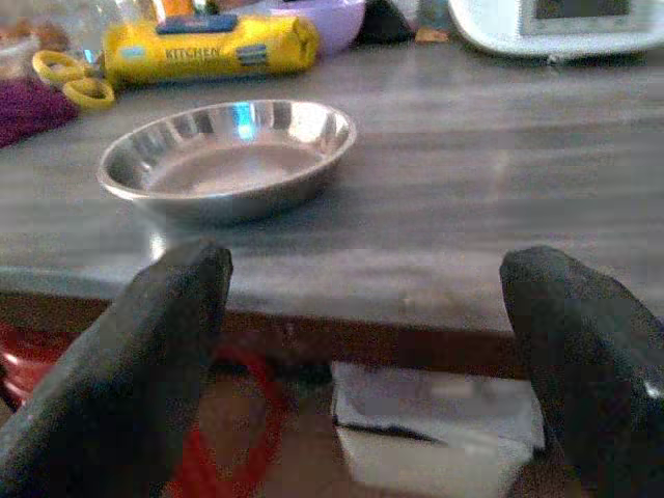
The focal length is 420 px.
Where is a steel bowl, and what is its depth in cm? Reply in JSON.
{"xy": [229, 156], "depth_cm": 29.5}
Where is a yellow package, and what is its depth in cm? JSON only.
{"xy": [202, 47], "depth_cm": 47.2}
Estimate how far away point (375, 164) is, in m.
0.279
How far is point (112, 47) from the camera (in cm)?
49.3
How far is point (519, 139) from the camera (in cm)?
28.8
